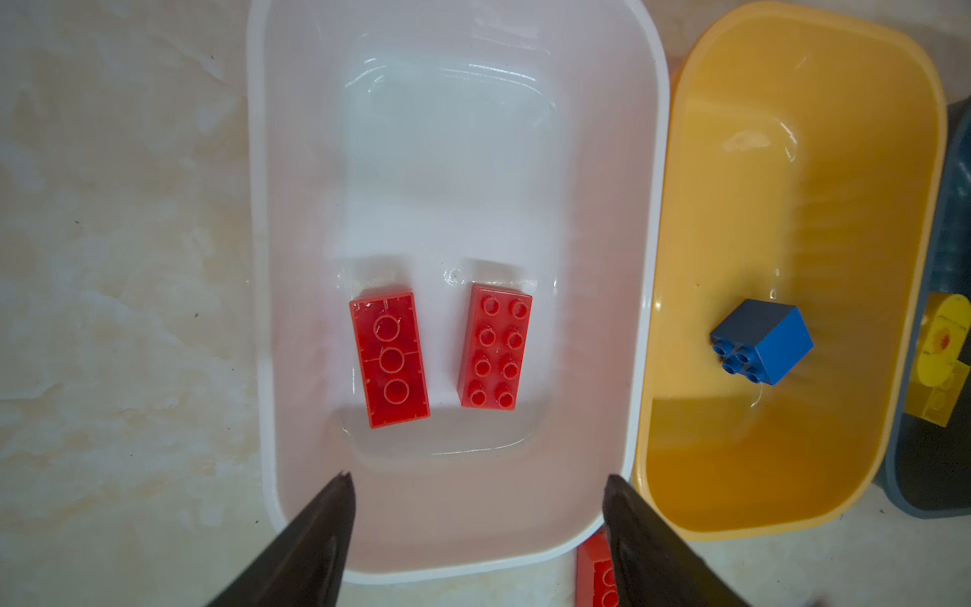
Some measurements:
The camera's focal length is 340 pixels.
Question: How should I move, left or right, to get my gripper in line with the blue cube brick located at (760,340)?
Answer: Right

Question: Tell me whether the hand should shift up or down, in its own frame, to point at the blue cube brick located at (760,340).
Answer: Down

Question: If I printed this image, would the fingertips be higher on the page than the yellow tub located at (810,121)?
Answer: No

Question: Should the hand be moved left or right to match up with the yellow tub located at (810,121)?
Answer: Right

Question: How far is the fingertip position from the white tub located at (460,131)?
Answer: 168 mm

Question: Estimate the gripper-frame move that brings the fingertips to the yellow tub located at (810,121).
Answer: Right by 213 mm; up by 84 mm; forward by 174 mm

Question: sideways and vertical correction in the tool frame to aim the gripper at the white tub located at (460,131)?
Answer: Left by 8 mm; up by 80 mm

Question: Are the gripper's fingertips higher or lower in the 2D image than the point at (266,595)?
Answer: Higher

